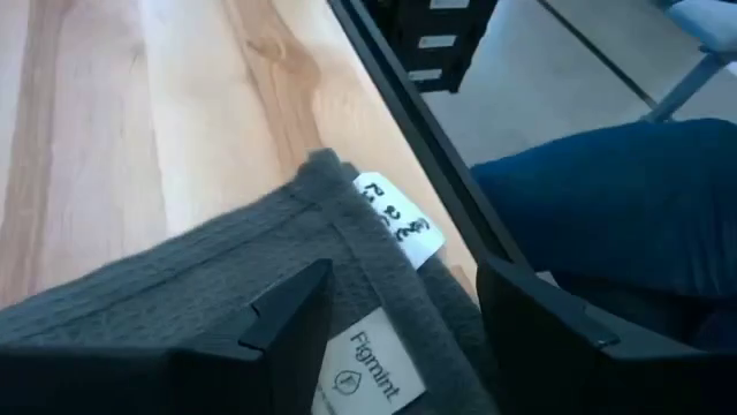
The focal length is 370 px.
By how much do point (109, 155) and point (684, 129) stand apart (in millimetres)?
609

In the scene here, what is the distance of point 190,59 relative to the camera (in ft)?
0.495

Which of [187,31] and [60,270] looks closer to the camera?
[60,270]

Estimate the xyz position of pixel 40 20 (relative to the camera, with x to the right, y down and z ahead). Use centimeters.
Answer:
(-13.2, -7.6, 14.7)

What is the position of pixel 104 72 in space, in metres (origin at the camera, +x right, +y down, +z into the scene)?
(-0.100, -0.052, 0.138)

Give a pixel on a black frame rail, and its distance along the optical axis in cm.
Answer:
(438, 173), 14.1 cm

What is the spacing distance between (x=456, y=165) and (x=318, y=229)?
6.2 cm

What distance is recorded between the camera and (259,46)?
0.534 ft

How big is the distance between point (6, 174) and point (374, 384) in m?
0.123

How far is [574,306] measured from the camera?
72 mm

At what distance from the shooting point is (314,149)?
136 millimetres

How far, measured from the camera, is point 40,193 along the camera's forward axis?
0.108 meters

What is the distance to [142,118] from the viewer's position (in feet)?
0.426

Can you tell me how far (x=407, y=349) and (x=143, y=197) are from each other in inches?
3.56

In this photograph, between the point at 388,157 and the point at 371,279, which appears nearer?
the point at 371,279

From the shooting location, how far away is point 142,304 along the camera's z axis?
96mm

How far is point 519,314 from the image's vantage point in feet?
0.263

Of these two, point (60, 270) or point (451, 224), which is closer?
point (60, 270)
